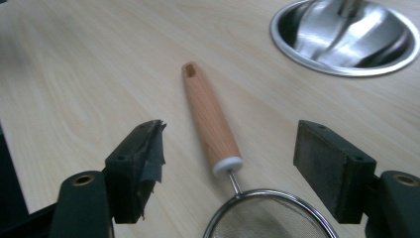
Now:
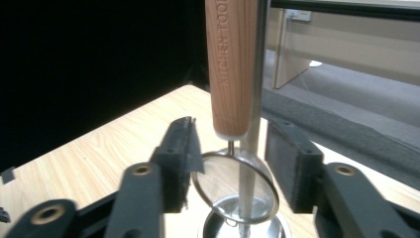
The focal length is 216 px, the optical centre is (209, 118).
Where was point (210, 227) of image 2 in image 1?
[287, 25]
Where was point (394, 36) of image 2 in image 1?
out of view
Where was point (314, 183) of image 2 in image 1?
on the gripper
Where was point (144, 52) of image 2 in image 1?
out of view
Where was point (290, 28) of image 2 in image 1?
out of view
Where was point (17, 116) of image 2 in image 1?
out of view
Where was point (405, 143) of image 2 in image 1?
out of view
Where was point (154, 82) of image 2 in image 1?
out of view
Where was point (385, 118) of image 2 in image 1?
out of view
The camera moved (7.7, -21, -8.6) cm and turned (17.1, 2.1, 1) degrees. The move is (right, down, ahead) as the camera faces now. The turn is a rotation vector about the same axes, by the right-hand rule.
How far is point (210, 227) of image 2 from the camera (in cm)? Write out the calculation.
In image 1: (287, 25)
Lens distortion: small
Corrected for the turn = (287, 25) rotated by (-17.1, -2.1, -1) degrees = (272, 94)
Parallax in y = 94 - 227 = -133 px
Pixels from centre = 94 - 118 = -24 px
Depth = (focal length × move down - pixels from centre × move ahead) / parallax = (216 × (-21) - (-24) × (-8.6)) / (-133) = (-4536 - 206.4) / (-133) = -4742.4 / (-133) = 35.7 cm
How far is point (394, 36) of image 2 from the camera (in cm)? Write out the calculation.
In image 1: out of view, so can't triangulate
Estimated depth ≈ 120.1 cm
